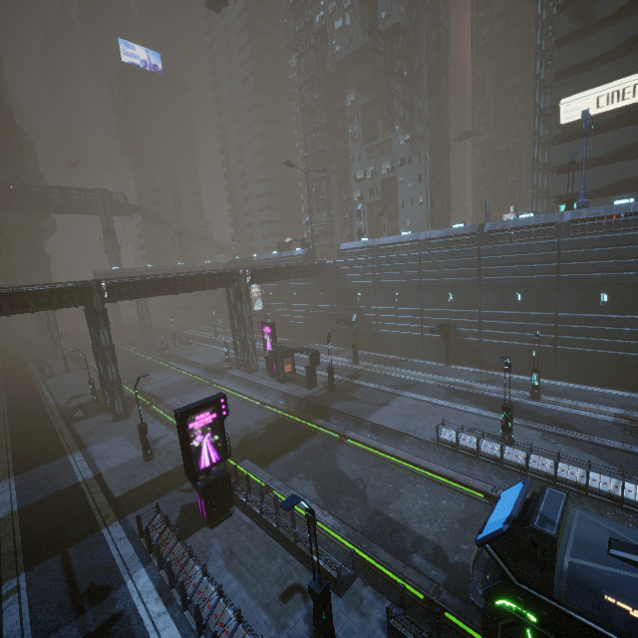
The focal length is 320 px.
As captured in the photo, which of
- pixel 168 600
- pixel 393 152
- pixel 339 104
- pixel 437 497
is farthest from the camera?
pixel 339 104

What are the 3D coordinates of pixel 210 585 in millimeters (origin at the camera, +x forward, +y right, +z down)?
(11492, -3897, 9607)

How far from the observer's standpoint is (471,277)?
101 feet

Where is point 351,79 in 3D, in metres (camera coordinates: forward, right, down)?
(51.44, 5.22, -38.66)

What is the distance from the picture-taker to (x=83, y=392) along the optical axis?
35.7 meters

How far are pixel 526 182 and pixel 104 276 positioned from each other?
77019 millimetres

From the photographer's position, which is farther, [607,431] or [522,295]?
[522,295]

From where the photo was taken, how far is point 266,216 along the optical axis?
72562 millimetres

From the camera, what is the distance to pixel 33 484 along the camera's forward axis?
19594mm

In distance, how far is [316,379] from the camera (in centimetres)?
3100

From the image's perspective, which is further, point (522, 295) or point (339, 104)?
point (339, 104)

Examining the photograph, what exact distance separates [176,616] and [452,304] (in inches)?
1213

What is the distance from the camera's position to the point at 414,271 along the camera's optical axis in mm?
34688

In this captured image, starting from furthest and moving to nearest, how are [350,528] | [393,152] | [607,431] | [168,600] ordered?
[393,152] → [607,431] → [350,528] → [168,600]

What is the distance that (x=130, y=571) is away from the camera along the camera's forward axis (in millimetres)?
13156

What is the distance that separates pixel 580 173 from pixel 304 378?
34794 mm

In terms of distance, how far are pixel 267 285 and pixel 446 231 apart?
30372 mm

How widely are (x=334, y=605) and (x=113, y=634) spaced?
24.9 ft

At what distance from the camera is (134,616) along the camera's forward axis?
1139cm

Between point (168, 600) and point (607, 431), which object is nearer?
point (168, 600)

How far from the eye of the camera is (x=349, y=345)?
43469 millimetres

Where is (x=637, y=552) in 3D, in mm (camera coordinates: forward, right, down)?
(7438, 7426, 5450)

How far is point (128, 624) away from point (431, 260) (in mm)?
33321
